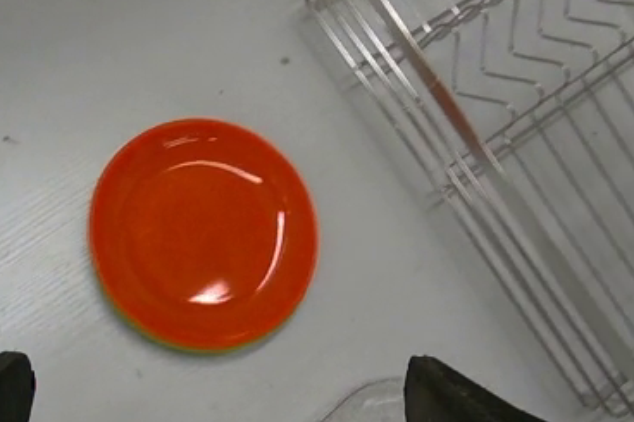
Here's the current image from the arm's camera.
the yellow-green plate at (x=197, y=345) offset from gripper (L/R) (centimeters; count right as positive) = -2.2
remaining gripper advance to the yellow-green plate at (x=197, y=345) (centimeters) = 16.5
